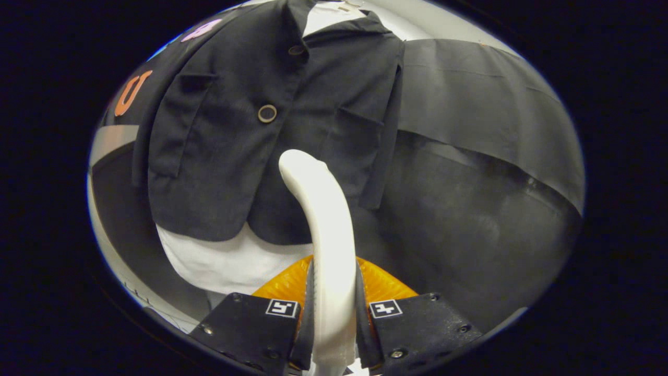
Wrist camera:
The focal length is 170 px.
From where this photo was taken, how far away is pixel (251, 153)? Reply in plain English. Pixel (251, 153) is at a depth of 6.4 inches.
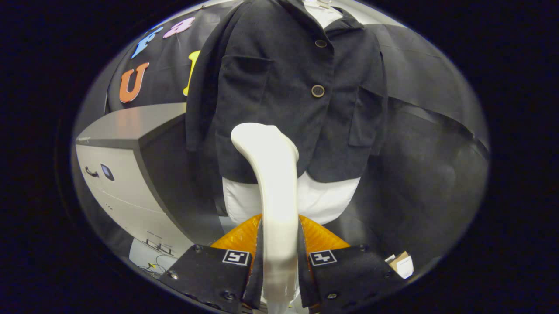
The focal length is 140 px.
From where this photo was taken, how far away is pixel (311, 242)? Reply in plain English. Pixel (311, 242) is at a depth of 3.3 inches.
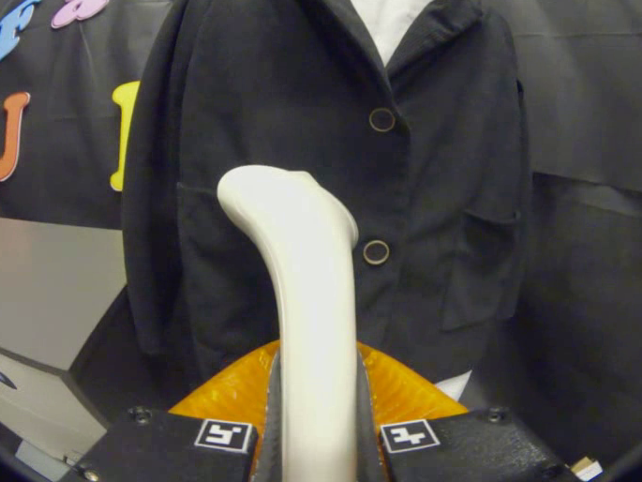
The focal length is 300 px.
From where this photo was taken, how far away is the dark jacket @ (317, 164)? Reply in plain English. The dark jacket @ (317, 164) is at a depth of 9.0 inches.
